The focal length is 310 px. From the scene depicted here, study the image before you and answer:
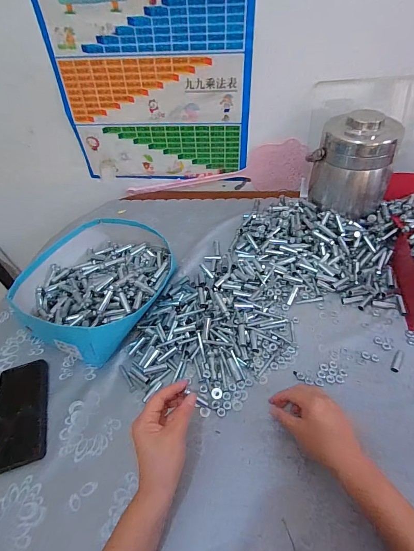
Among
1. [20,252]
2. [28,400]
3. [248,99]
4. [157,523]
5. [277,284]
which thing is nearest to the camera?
[157,523]

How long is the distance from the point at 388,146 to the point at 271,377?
492 millimetres

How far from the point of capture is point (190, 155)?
33.60 inches

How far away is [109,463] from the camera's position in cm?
42.2

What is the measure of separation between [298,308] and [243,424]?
240 millimetres

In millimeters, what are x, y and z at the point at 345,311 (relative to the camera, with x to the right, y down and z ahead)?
(258, 68, 575)

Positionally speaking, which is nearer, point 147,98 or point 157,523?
point 157,523

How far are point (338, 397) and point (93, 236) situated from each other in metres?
0.575

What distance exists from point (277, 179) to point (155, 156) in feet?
1.141

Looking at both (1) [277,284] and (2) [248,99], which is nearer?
(1) [277,284]

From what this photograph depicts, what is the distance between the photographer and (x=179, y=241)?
74.4 centimetres

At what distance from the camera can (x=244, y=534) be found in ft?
1.206

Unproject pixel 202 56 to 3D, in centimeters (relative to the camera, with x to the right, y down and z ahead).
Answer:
(-0.9, -47.9, 68.6)

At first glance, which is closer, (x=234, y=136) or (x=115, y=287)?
(x=115, y=287)

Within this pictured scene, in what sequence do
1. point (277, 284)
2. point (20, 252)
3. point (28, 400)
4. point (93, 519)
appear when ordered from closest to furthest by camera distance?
1. point (93, 519)
2. point (28, 400)
3. point (277, 284)
4. point (20, 252)

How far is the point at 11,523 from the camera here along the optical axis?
0.382 metres

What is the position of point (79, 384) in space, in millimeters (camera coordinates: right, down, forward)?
(-215, 185, 512)

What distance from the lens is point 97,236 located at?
69.3cm

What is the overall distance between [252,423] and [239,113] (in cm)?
68.7

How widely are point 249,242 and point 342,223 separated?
0.201 meters

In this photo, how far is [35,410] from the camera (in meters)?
0.485

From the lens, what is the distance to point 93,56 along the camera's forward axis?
708 millimetres

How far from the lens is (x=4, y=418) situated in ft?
1.565
